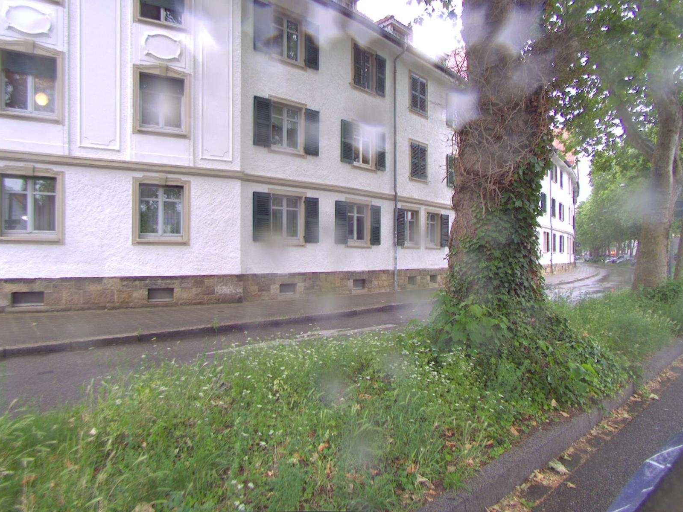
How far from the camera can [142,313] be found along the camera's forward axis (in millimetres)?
10249

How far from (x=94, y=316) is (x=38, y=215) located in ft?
11.2

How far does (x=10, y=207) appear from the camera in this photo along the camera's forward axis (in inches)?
415

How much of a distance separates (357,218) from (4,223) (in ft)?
37.4

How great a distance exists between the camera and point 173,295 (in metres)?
11.8

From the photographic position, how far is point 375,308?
41.4ft

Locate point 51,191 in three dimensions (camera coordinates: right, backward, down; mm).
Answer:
(-7550, -10635, -1607)

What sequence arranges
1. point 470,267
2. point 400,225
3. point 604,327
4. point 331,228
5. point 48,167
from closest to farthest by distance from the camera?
1. point 470,267
2. point 604,327
3. point 48,167
4. point 331,228
5. point 400,225

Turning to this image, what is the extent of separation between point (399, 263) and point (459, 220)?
13051 millimetres

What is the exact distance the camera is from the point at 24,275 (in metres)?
10.2

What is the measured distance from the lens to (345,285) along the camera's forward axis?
51.6 ft

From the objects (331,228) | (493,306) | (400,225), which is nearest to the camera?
(493,306)

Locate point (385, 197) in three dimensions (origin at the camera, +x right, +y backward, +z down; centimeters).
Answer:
(178, -1736, -230)

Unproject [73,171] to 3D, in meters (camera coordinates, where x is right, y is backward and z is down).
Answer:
(-6.95, -10.63, -2.12)

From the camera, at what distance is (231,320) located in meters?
9.64

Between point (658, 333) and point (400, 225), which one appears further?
point (400, 225)

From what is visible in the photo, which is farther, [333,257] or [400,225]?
[400,225]

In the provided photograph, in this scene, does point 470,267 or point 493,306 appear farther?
point 470,267

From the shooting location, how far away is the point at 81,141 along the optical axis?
10728 mm

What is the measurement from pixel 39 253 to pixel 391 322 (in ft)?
29.4

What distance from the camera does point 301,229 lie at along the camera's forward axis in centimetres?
1451

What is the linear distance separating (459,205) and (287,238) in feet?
31.5

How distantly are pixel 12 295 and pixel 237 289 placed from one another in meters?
5.60
